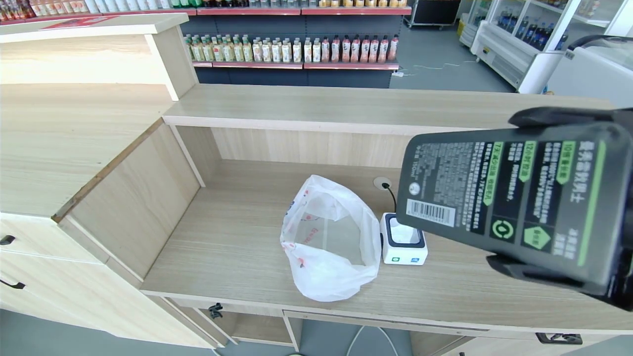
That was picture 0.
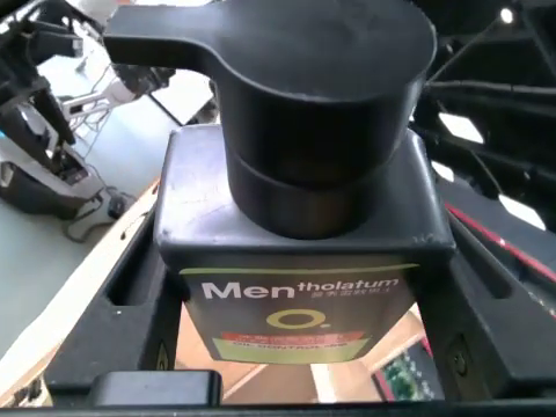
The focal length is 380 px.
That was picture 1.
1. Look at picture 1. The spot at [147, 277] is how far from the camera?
8.3 cm.
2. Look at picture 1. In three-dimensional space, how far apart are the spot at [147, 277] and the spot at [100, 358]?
2.2 cm.
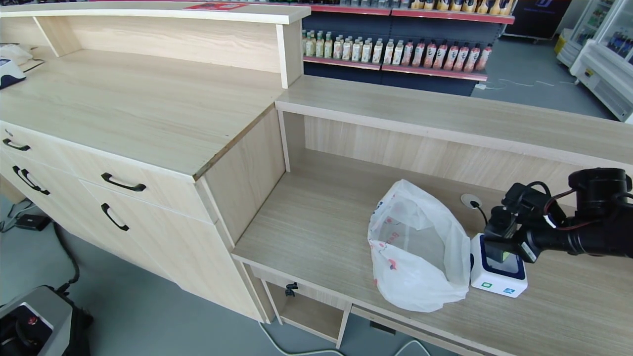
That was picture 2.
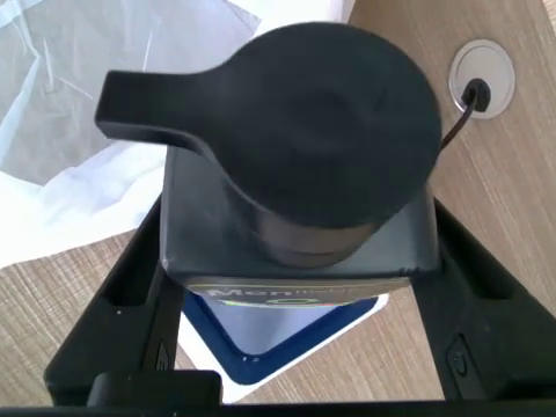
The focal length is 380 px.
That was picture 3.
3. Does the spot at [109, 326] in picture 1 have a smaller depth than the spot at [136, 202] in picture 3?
Yes.
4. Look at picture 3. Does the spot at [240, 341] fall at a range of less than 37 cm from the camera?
Yes.
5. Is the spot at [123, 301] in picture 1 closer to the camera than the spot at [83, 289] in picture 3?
Yes.
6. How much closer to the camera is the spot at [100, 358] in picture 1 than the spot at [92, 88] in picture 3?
14.6 cm.
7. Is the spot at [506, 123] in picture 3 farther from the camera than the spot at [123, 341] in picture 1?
Yes.
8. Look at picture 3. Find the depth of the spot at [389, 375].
28.6 cm.
